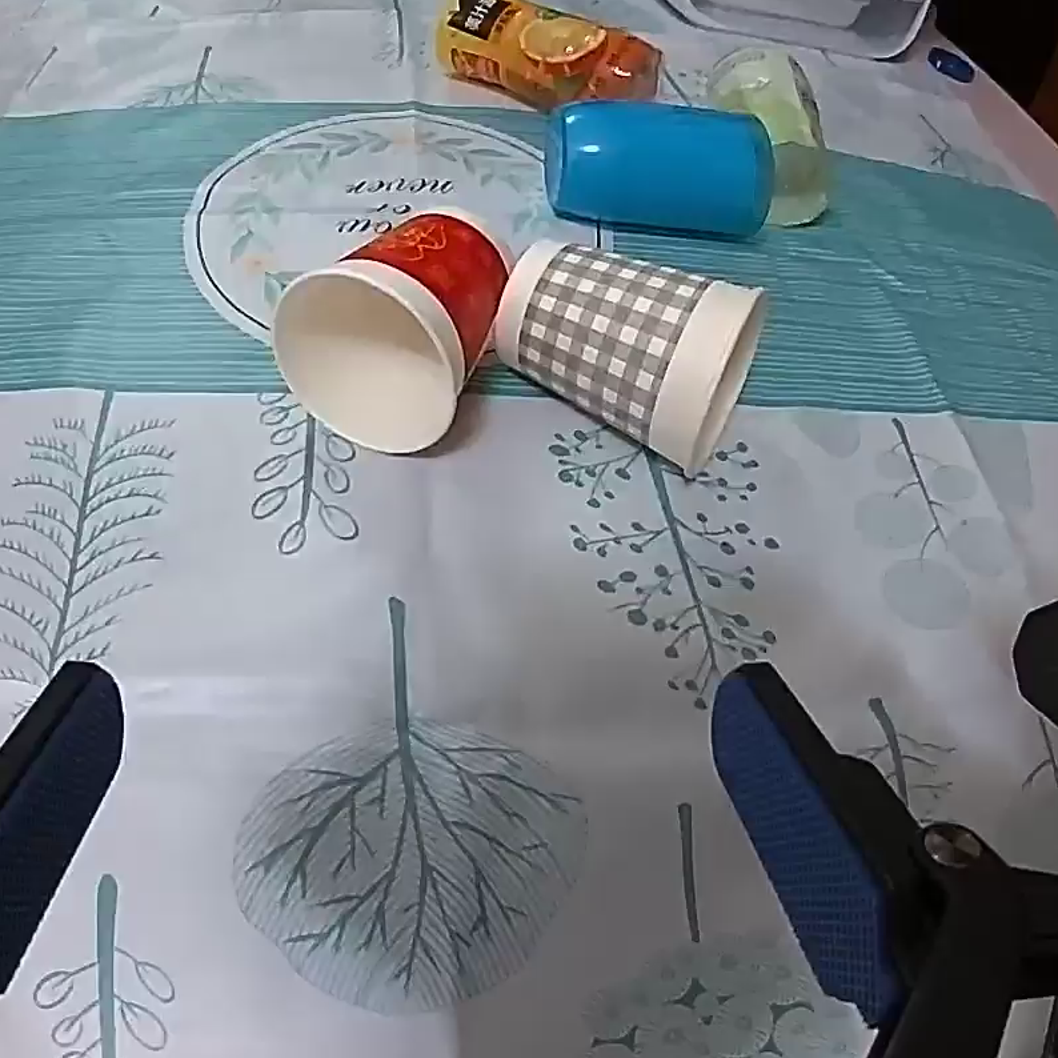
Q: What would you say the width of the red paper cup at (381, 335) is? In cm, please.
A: 6.4cm.
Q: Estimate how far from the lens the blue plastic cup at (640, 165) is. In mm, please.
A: 348mm.
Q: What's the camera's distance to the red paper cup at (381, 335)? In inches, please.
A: 10.4in.
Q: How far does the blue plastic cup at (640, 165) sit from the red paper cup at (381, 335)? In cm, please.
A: 16.9cm.
